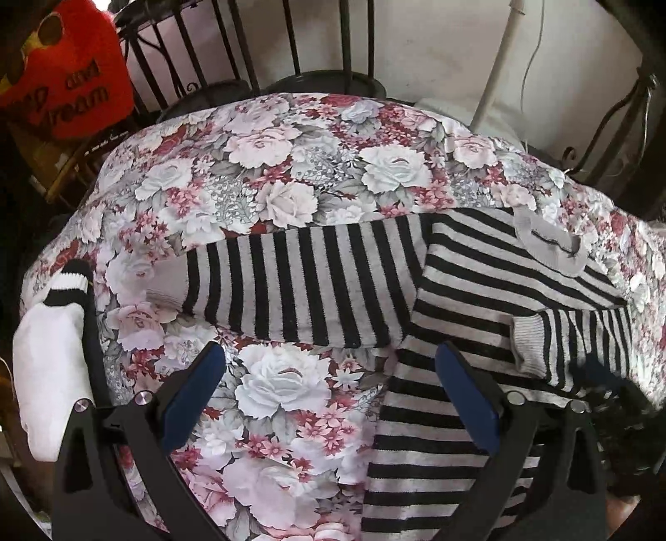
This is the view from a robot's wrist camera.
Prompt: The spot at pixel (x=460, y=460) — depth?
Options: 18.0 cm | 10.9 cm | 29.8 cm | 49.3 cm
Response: 18.0 cm

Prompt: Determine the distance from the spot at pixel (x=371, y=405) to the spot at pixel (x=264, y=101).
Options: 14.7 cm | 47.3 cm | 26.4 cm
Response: 47.3 cm

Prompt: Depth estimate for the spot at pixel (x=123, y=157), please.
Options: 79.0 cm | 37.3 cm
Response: 37.3 cm

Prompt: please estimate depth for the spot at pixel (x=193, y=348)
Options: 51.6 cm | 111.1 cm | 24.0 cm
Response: 24.0 cm

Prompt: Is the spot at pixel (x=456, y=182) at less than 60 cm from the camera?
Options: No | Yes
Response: Yes

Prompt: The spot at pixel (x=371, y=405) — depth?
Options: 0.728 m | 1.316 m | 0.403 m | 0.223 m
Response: 0.223 m

